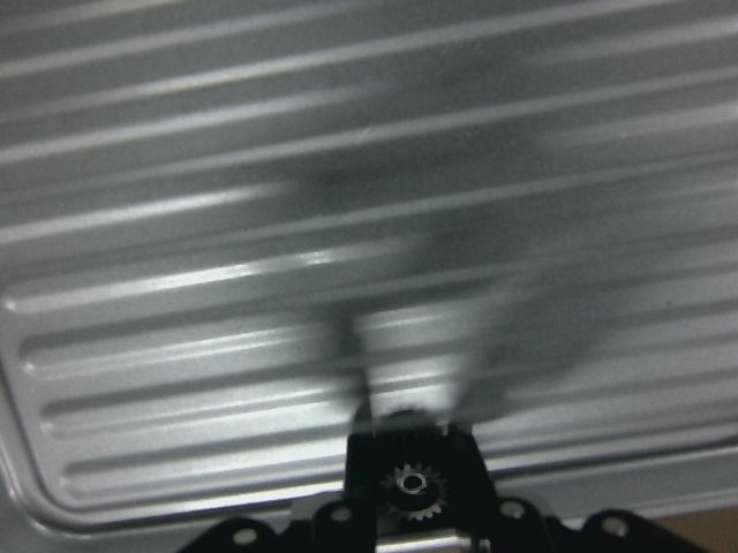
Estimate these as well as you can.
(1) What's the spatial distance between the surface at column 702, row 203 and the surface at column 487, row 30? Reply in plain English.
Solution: The real-world distance between the surface at column 702, row 203 and the surface at column 487, row 30 is approximately 0.082m.
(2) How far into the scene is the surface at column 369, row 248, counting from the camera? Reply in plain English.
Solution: The z-distance from the camera to the surface at column 369, row 248 is 0.164m.
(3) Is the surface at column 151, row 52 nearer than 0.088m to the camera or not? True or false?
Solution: False
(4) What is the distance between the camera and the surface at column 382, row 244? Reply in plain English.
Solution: Measured from the camera, the surface at column 382, row 244 is 0.164m away.
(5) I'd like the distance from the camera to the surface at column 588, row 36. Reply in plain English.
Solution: The camera is separated from the surface at column 588, row 36 by 0.150m.
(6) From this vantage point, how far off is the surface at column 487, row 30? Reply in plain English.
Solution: In camera coordinates, the surface at column 487, row 30 has a depth of 0.150m.
